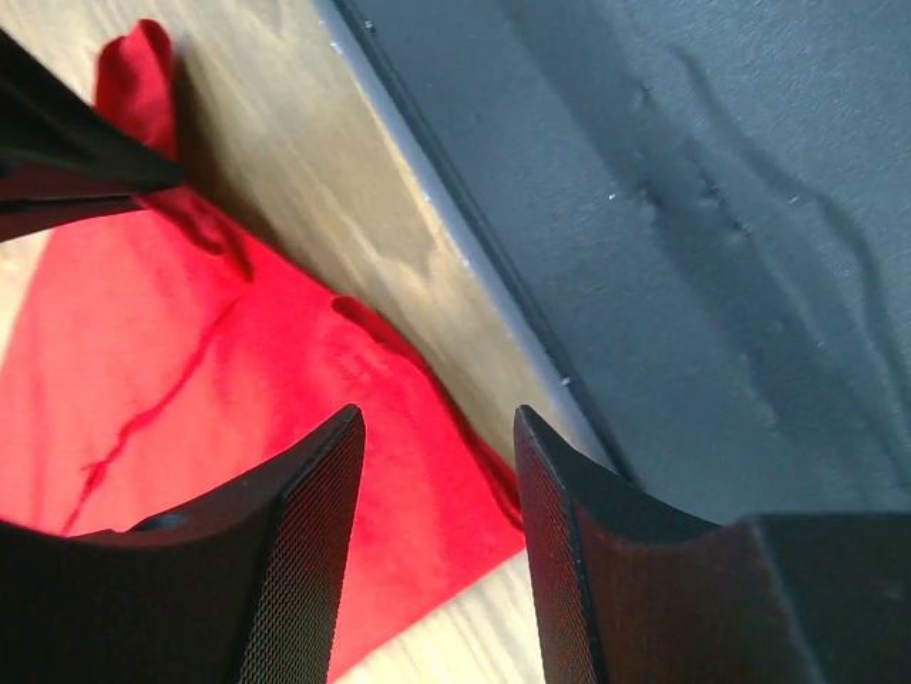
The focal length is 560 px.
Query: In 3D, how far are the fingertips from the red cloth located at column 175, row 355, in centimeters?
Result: 17.0 cm.
